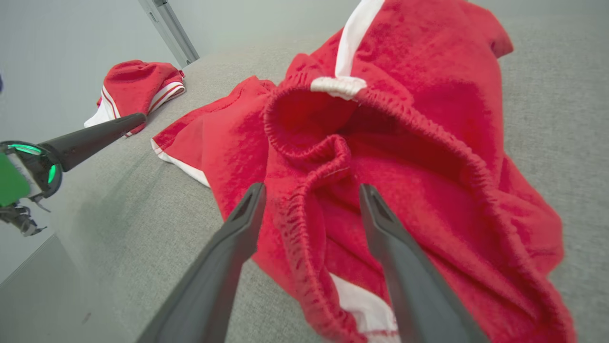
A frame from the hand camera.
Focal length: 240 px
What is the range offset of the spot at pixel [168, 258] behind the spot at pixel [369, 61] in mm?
Approximately 34 mm

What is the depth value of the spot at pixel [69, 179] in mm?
Approximately 328 mm

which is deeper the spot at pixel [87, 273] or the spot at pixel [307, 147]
The spot at pixel [87, 273]

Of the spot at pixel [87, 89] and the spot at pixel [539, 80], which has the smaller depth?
The spot at pixel [539, 80]

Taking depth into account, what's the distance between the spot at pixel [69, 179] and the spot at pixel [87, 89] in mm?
Approximately 630 mm

